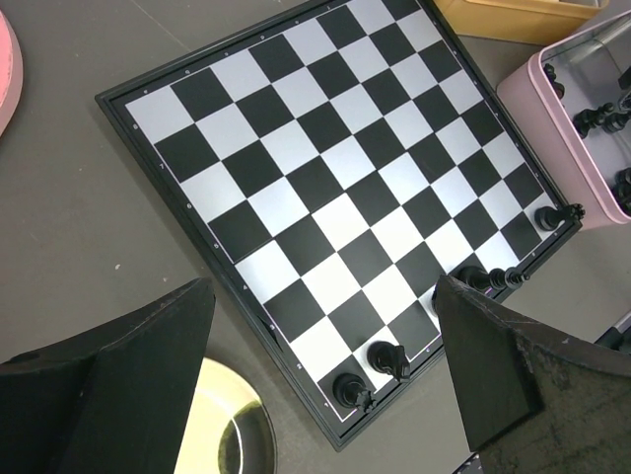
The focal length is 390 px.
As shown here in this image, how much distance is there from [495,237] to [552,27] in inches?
9.70

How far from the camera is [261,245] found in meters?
0.293

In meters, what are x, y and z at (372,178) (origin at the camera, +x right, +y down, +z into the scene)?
(0.044, -0.050, 0.326)

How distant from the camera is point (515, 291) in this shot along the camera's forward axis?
0.370 meters

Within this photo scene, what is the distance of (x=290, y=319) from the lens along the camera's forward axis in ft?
0.948

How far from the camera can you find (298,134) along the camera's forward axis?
1.033 feet

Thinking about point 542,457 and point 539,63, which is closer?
point 542,457

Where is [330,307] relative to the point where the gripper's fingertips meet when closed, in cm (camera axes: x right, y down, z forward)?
(0.7, 3.5, 14.9)

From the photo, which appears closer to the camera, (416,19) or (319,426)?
(319,426)

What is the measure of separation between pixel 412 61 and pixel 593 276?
0.289 m

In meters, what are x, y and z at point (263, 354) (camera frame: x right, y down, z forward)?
(-0.044, 0.090, 0.299)

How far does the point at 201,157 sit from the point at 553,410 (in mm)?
274

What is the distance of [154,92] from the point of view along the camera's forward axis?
291 mm

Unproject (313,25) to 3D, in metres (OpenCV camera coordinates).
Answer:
(-0.007, -0.186, 0.336)

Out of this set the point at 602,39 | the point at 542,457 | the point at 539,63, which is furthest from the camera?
the point at 602,39

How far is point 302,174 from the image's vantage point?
1.018ft

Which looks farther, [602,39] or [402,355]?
[602,39]

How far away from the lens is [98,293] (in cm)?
27.6

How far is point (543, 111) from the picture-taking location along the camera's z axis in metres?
0.365

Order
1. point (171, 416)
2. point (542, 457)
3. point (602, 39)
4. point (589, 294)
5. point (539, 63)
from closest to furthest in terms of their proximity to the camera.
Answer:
point (542, 457), point (171, 416), point (539, 63), point (589, 294), point (602, 39)

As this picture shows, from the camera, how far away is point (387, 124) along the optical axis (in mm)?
339

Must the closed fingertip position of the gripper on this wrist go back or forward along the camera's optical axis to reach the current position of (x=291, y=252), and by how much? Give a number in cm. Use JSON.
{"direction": "forward", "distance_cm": 14.8}

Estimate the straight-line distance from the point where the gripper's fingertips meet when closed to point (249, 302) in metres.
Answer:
0.147

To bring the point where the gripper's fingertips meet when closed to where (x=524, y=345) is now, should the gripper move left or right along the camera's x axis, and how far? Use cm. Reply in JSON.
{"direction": "right", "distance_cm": 4.3}

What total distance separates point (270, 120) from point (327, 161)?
0.056 metres

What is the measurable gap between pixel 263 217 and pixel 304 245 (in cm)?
3.8

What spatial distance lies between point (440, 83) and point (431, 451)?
32.9 centimetres
